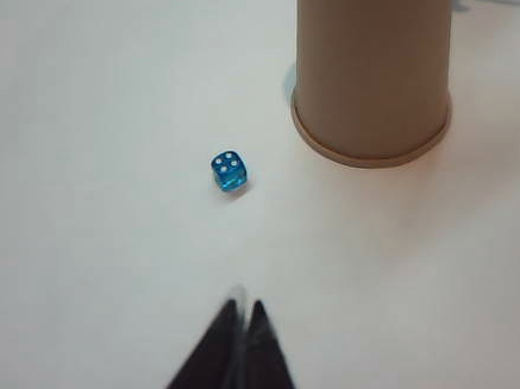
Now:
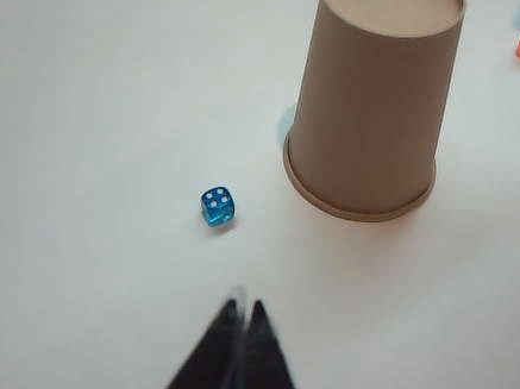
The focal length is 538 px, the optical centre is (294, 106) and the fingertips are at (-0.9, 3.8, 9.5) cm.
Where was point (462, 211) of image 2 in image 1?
[484, 141]
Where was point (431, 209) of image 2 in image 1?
[450, 144]
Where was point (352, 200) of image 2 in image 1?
[367, 147]
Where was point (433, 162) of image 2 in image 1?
[447, 94]
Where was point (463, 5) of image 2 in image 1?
out of view
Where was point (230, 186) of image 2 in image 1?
[238, 149]
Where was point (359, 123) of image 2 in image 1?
[359, 63]
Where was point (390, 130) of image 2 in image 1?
[393, 65]
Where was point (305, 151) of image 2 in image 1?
[310, 104]
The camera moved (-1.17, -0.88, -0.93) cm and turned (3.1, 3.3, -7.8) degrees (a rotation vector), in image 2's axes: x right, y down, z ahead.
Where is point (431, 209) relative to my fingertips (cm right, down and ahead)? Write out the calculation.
Match in image 1: (450, 144)
Lens distortion: small
Without the rotation = (450, 144) rotated by (-3.1, -3.3, 7.8) degrees = (409, 191)
Disparity in x = 409 - 431 = -22 px
Pixels from centre = 409 - 294 = 115 px
Depth = (focal length · move right - pixels from centre · move ahead) / disparity = (538 · (-1.17) - 115 · (-0.93)) / (-22) = (-629.46 - (-106.95)) / (-22) = -522.51 / (-22) = 23.8 cm
Right of the camera = (x - centre x) · depth / focal length = (431 - 294) · 23.8 / 538 = 6.1 cm
Down from the camera = (y - centre y) · depth / focal length = (209 - 106) · 23.8 / 538 = 4.6 cm
Offset = (right, down, depth) - fingertips = (6.1, 4.6, 23.8) - (-0.9, 3.8, 9.5) = (7.0, 0.8, 14.3) cm
Between the fingers? no
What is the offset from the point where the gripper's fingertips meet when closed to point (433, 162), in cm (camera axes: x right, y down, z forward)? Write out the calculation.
Match in image 1: (447, 94)
Lens distortion: small
Without the rotation = (447, 94) rotated by (-3.1, -3.3, 7.8) degrees = (413, 142)
Disparity in x = 413 - 433 = -20 px
Pixels from centre = 413 - 294 = 119 px
Depth = (focal length · move right - pixels from centre · move ahead) / disparity = (538 · (-1.17) - 119 · (-0.93)) / (-20) = (-629.46 - (-110.67)) / (-20) = -518.79 / (-20) = 25.9 cm
Right of the camera = (x - centre x) · depth / focal length = (433 - 294) · 25.9 / 538 = 6.7 cm
Down from the camera = (y - centre y) · depth / focal length = (162 - 106) · 25.9 / 538 = 2.7 cm
Offset = (right, down, depth) - fingertips = (6.7, 2.7, 25.9) - (-0.9, 3.8, 9.5) = (7.6, -1.1, 16.4) cm
Between the fingers? no
